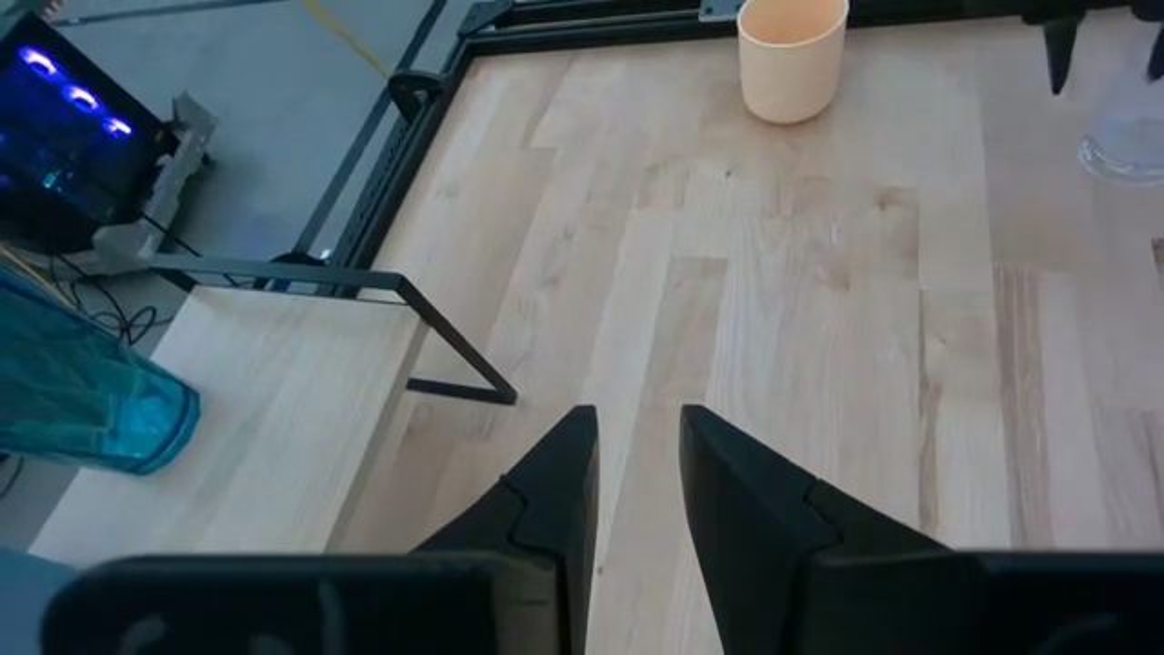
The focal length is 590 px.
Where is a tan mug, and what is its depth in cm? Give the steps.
Pixel: (790, 28)
Endpoints: (741, 61), (839, 61)
Size in the image = 839 - 741 = 98 px
Physical size ≈ 8.0 cm
Depth = focal length · physical size / size in the image = 590 · 8.0 / 98 = 48.2 cm
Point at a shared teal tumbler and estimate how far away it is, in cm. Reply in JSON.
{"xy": [99, 410], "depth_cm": 30.3}
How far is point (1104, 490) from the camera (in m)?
0.339
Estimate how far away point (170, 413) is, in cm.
34.0
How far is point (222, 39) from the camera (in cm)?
287.1
